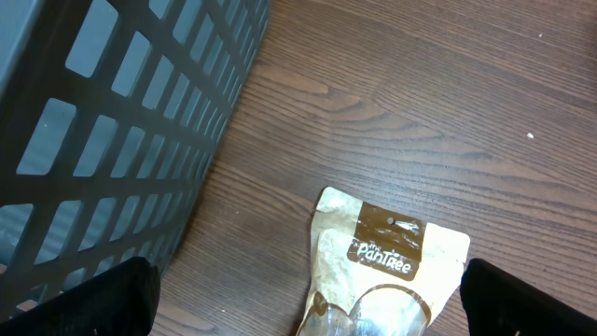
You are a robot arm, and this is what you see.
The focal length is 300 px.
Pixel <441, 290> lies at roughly 30 centimeters from the camera.
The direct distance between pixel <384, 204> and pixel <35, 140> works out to 29 centimeters.
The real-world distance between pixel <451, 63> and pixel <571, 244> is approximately 23 centimeters.
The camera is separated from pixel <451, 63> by 33 centimeters.
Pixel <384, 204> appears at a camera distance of 32 centimeters.
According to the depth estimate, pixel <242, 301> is 32 centimeters from the camera.
